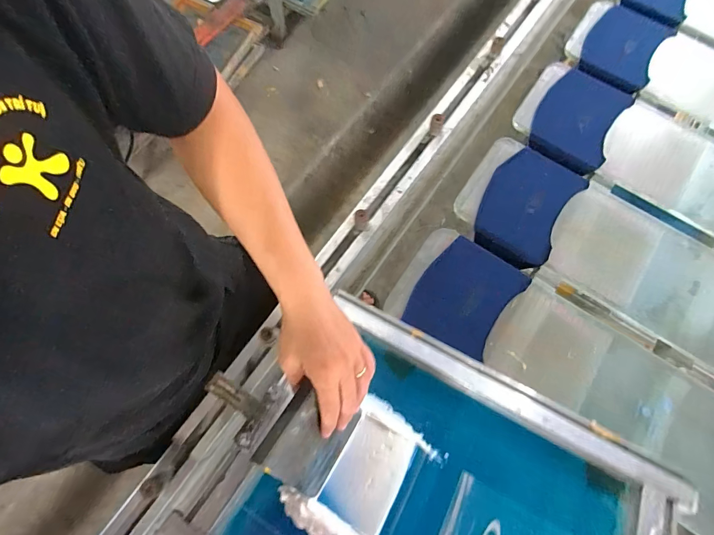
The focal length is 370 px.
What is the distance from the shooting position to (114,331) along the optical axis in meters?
0.286

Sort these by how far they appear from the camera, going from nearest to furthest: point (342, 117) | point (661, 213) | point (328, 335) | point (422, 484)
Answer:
point (328, 335)
point (422, 484)
point (661, 213)
point (342, 117)

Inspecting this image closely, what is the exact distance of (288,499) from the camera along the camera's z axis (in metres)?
0.432

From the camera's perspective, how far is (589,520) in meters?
0.425

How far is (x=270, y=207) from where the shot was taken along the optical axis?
381 millimetres

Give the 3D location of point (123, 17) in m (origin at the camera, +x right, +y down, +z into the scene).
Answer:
(-0.150, -0.161, 0.237)

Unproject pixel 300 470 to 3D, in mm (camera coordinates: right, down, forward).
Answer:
(-61, 219, 397)

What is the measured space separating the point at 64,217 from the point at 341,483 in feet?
1.314

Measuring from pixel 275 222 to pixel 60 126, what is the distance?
19.9cm

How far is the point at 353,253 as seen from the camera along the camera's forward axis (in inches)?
23.82

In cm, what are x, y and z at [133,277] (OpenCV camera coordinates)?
(-17.6, 0.8, 29.1)

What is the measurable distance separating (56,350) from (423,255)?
0.496 m

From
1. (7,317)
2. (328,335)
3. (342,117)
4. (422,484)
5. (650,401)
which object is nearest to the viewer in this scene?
(7,317)

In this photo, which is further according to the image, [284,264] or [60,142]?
[284,264]

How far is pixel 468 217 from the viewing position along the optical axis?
0.649 m

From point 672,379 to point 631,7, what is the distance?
0.828 meters

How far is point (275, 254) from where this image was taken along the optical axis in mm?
390

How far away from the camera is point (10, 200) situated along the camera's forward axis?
18.7 cm

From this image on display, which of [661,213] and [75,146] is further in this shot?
[661,213]

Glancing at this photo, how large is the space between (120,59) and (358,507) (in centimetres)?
48.3

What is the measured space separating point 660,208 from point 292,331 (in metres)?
0.696

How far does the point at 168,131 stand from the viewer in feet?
1.075

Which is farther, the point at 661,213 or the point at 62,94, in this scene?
the point at 661,213
